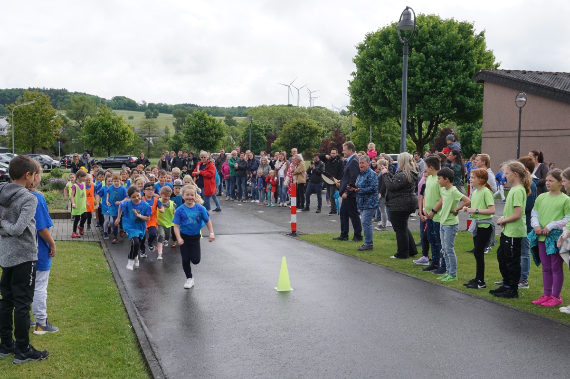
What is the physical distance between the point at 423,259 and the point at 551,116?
70.7 ft

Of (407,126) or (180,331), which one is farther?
(407,126)

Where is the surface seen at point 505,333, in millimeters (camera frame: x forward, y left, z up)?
(5547, -2428, -1589)

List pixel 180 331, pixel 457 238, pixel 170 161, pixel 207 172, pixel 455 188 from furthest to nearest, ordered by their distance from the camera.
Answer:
pixel 170 161
pixel 207 172
pixel 457 238
pixel 455 188
pixel 180 331

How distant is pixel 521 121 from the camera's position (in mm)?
28297

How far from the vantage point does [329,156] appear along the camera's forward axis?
56.6ft

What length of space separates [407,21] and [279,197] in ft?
30.8

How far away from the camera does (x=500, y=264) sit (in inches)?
279

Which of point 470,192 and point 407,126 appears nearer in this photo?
point 470,192

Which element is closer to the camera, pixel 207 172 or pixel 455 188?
pixel 455 188

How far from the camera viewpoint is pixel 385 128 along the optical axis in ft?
213

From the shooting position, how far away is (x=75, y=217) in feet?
40.4

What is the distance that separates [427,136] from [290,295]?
115 ft

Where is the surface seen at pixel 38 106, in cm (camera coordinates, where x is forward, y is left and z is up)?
(6059, 2960, 993)

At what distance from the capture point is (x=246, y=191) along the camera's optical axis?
21.2 meters

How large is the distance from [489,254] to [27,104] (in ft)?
193

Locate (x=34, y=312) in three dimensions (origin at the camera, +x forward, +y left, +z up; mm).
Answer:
(5469, 2718, -1340)

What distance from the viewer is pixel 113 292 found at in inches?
285

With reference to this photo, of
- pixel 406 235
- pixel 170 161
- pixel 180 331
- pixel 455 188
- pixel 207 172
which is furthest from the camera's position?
pixel 170 161

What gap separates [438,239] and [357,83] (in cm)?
3142

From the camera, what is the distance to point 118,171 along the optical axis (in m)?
53.1

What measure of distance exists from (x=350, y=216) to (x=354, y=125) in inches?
2199

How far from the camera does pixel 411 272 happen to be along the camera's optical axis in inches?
341
